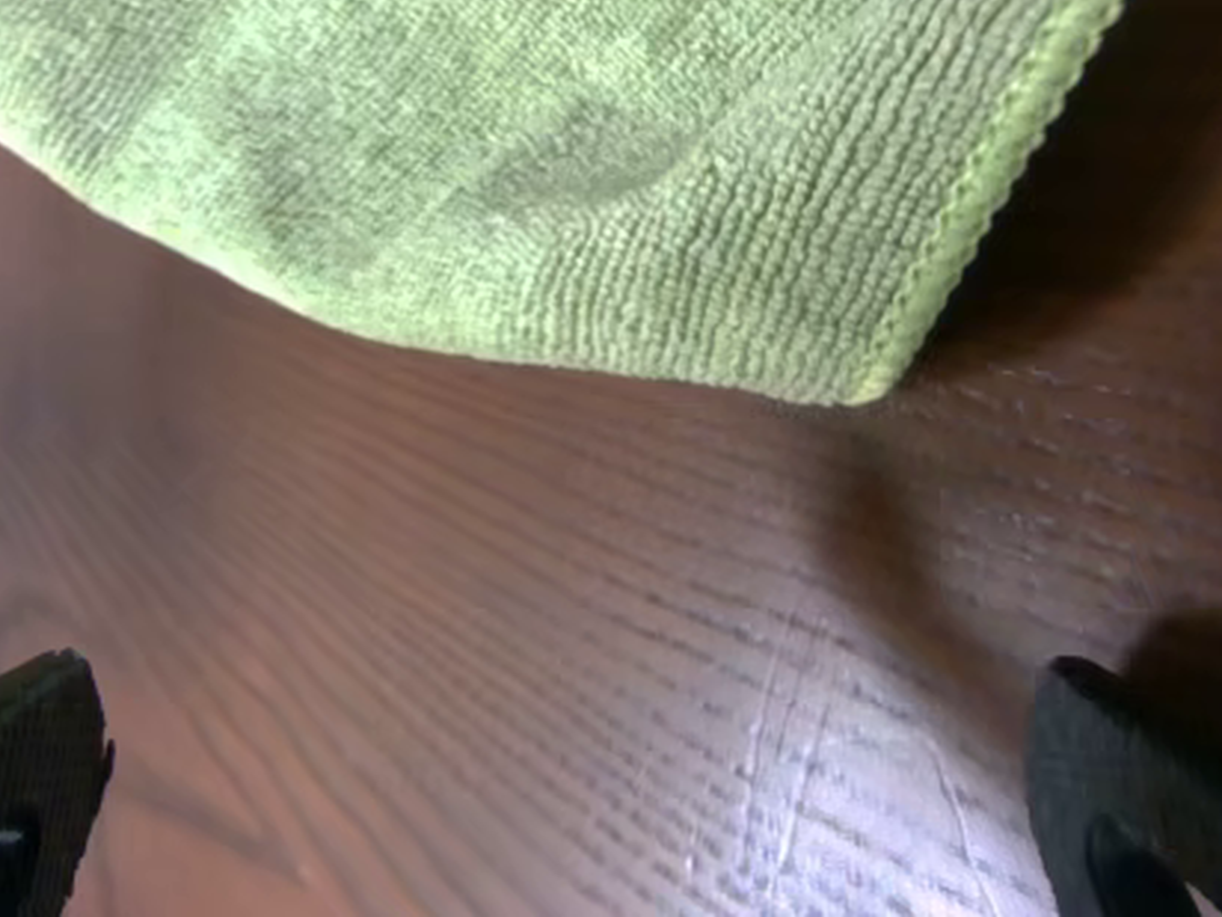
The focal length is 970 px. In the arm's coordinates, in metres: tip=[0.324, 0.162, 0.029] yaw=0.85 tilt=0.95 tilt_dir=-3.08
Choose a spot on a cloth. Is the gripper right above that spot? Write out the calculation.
Cloth: pixel (570, 105)
Going straight down, the gripper lands at: (779, 692)
Offset right in the image ≈ -0.018 m
Offset up in the image ≈ 0.080 m
Image right, in the arm's axes = (cos(yaw), sin(yaw)) = (cos(0.85), sin(0.85)) = (0.660, 0.751)
Image up, in the arm's axes = (-sin(yaw), cos(yaw)) = (-0.751, 0.660)
Move = offset right · image right + offset up · image up = -0.018 · (0.660, 0.751) + 0.080 · (-0.751, 0.660) = (-0.072, 0.039) m
Goal = tip + move = (0.324, 0.162) + (-0.072, 0.039) = (0.252, 0.201) m
Distance to move = √((-0.072)² + 0.039²) = 0.082 m
Lined up (within 0.02 m)? 0.082 ≥ 0.02, so no
